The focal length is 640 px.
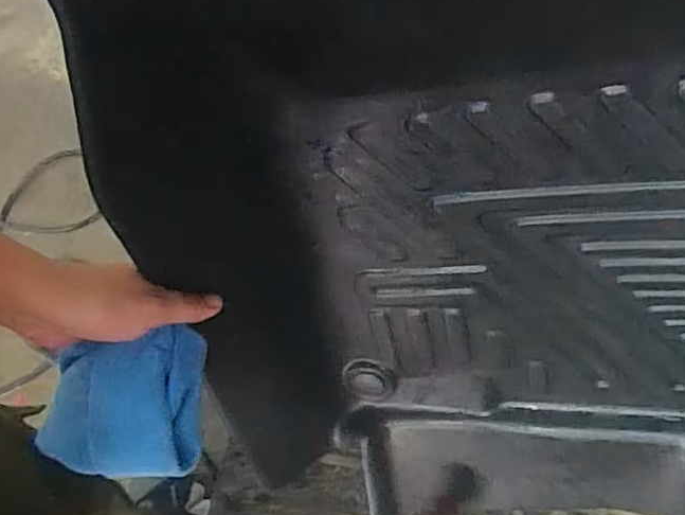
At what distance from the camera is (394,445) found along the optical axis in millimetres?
769

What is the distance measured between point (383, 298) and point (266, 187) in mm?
170

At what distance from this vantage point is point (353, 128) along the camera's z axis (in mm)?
522

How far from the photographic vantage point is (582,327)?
2.083ft

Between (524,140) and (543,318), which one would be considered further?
(543,318)

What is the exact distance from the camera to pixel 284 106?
0.513 m

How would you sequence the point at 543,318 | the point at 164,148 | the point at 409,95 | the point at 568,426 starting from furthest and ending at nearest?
1. the point at 568,426
2. the point at 543,318
3. the point at 164,148
4. the point at 409,95

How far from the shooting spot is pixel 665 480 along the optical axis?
0.687 m

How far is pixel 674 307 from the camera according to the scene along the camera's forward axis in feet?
1.932

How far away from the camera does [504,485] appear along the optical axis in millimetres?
759

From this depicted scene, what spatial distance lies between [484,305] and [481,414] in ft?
0.546

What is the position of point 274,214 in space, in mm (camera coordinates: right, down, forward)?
(-64, -40, 607)

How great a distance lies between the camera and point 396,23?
1.359 feet

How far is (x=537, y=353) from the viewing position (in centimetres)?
67.2

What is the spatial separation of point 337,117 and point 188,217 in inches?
7.52

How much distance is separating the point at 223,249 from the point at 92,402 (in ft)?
0.689

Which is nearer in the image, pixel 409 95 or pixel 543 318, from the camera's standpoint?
pixel 409 95

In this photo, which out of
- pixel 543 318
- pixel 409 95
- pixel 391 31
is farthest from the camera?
pixel 543 318

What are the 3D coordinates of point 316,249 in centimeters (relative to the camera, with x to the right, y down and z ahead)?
(-2.6, -0.8, 62.7)

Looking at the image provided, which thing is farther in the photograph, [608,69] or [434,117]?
[434,117]

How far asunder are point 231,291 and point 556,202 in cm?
33.8

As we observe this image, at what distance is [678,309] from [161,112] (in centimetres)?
49.5

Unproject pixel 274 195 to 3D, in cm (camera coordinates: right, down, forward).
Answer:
(-6.2, -5.7, 59.1)
